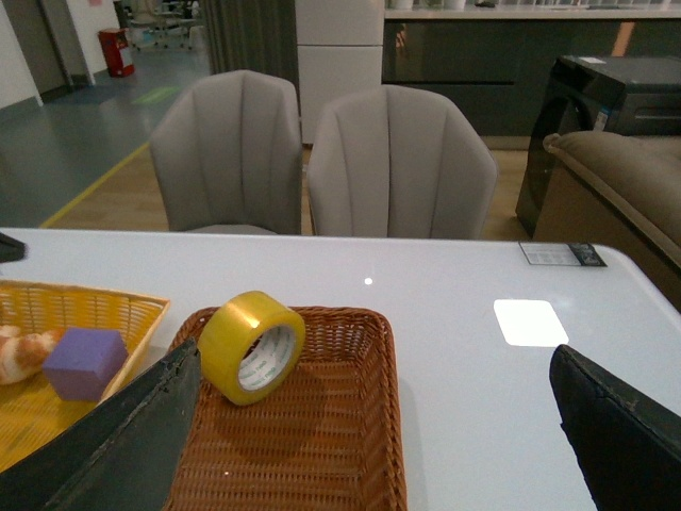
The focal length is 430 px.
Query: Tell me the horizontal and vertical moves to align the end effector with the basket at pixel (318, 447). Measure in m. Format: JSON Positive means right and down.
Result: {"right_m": -0.031, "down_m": 0.312}
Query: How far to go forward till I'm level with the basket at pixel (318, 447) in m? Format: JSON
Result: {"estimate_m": 0.202}
